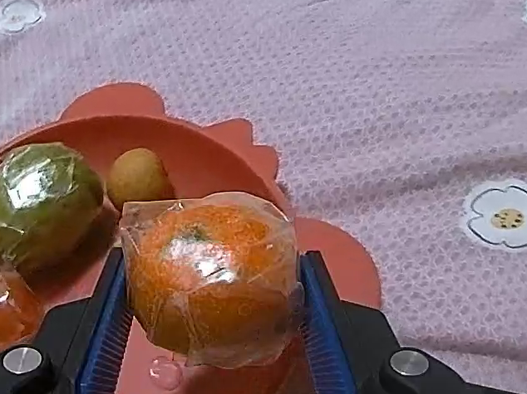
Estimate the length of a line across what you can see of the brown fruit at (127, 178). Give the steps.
Actual size ~ 2.3 cm
Edges: (106, 183), (166, 170)
Size in pixels = sqrt((166 - 106)**2 + (183 - 170)**2) = 61 px
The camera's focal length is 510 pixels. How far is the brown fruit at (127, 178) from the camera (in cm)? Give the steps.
Distance = focal length * actual size / size in pixels = 510 * 2.3 / 61 = 19.2 cm
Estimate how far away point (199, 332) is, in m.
0.096
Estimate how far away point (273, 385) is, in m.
0.127
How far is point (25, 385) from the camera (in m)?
0.070
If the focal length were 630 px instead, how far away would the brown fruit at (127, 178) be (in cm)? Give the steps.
Distance = focal length * actual size / size in pixels = 630 * 2.3 / 61 = 23.8 cm
